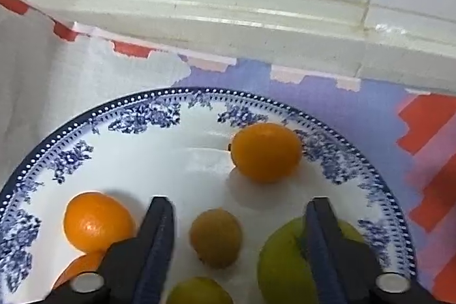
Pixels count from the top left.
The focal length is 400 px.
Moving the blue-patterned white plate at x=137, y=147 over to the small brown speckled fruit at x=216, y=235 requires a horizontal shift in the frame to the right.
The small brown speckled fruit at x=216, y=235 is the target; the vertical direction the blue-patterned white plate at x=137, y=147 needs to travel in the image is down.
